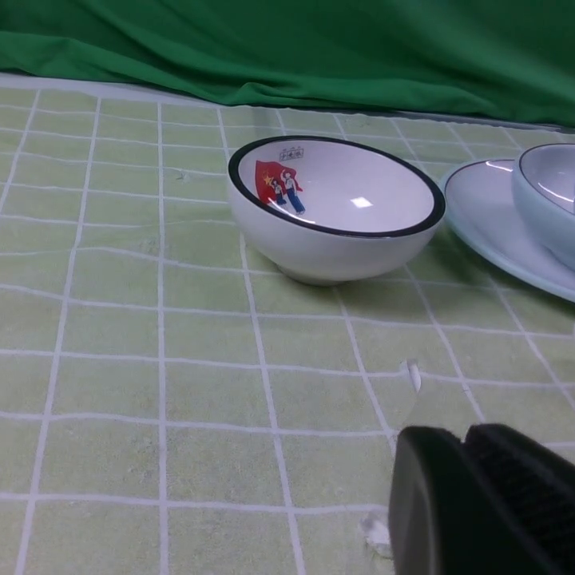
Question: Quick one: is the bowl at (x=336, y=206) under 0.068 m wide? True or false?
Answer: false

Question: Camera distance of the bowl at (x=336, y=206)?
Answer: 16.5 in

